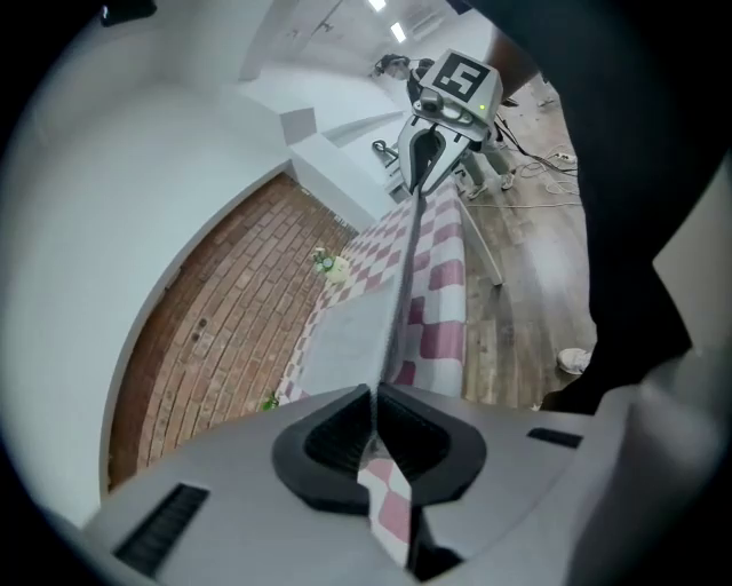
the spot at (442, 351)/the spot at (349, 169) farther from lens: the spot at (349, 169)
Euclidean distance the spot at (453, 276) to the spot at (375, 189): 1302 millimeters
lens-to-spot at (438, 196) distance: 545 millimeters
